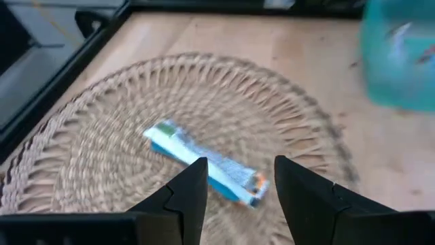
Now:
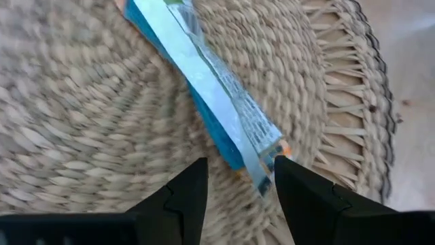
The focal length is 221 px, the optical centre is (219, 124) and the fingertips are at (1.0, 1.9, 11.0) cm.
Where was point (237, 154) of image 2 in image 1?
[230, 191]
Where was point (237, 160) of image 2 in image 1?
[233, 195]
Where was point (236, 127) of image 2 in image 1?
[223, 178]
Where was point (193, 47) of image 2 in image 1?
[189, 149]
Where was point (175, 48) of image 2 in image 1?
[180, 153]
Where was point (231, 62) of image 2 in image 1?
[216, 145]
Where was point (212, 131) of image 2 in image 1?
[214, 186]
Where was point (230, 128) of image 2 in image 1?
[220, 179]
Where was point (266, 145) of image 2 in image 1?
[247, 180]
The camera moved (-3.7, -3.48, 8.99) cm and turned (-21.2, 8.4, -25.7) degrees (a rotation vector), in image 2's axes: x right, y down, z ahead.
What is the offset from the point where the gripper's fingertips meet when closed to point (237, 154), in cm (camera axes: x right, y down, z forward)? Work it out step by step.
Match in image 1: (230, 191)
Lens distortion: small
Without the rotation = (230, 191) rotated by (21.2, -8.4, 25.7) degrees = (187, 101)
Shift in y = 101 − 154 = -53 px
Pixels from centre = 101 − 124 = -23 px
Depth = (focal length × move down − pixels from centre × move ahead) ÷ shift = (221 × (-3.48) − (-23) × 8.99) ÷ (-53) = (-769.08 − (-206.77)) ÷ (-53) = -562.31 ÷ (-53) = 10.6 cm
Right of the camera = (x − centre x) × depth ÷ focal length = (237 − 219) × 10.6 ÷ 221 = 0.9 cm
Down from the camera = (y − centre y) × depth ÷ focal length = (154 − 124) × 10.6 ÷ 221 = 1.4 cm
Offset = (right, down, depth) − fingertips = (0.9, 1.4, 10.6) − (1.0, 1.9, 11.0) = (-0.1, -0.5, -0.4) cm
Would closing now pinch that exact spot? yes
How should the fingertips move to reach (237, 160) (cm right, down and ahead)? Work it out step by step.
Match in image 1: (233, 195)
Lens distortion: small
Without the rotation = (233, 195) rotated by (21.2, -8.4, 25.7) degrees = (188, 106)
Shift in y = 106 − 160 = -54 px
Pixels from centre = 106 − 124 = -18 px
Depth = (focal length × move down − pixels from centre × move ahead) ÷ shift = (221 × (-3.48) − (-18) × 8.99) ÷ (-54) = (-769.08 − (-161.82)) ÷ (-54) = -607.26 ÷ (-54) = 11.2 cm
Right of the camera = (x − centre x) × depth ÷ focal length = (237 − 219) × 11.2 ÷ 221 = 0.9 cm
Down from the camera = (y − centre y) × depth ÷ focal length = (160 − 124) × 11.2 ÷ 221 = 1.8 cm
Offset = (right, down, depth) − fingertips = (0.9, 1.8, 11.2) − (1.0, 1.9, 11.0) = (-0.1, -0.1, 0.2) cm
Would closing now pinch that exact spot? yes
